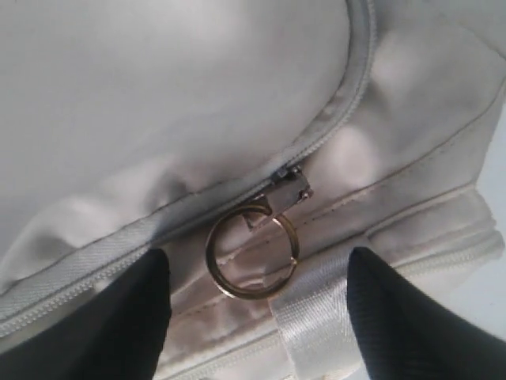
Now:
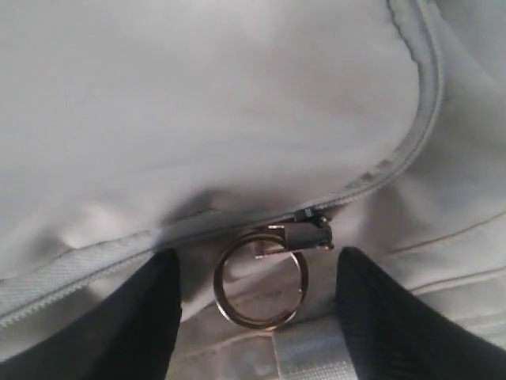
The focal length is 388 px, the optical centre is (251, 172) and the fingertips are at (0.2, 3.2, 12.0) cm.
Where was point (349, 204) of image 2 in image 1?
[317, 149]
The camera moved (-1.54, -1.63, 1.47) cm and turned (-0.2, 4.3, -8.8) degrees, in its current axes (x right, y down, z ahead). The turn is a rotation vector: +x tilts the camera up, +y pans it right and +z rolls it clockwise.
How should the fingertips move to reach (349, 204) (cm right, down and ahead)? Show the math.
Match in image 1: (317, 149)
Lens distortion: small
Corrected for the turn = (317, 149) rotated by (0.2, -4.3, 8.8) degrees = (290, 156)
Shift in x = 290 − 349 = -59 px
Pixels from centre = 290 − 251 = 39 px
Depth = (focal length × move right − pixels from centre × move ahead) / shift = (388 × (-1.54) − 39 × 1.47) / (-59) = (-597.52 − 57.33) / (-59) = -654.85 / (-59) = 11.1 cm
Right of the camera = (x − centre x) × depth / focal length = (349 − 251) × 11.1 / 388 = 2.8 cm
Down from the camera = (y − centre y) × depth / focal length = (204 − 172) × 11.1 / 388 = 0.9 cm
Offset = (right, down, depth) − fingertips = (2.8, 0.9, 11.1) − (0.2, 3.2, 12.0) = (2.6, -2.3, -0.9) cm
Is that point where the fingertips would close? no
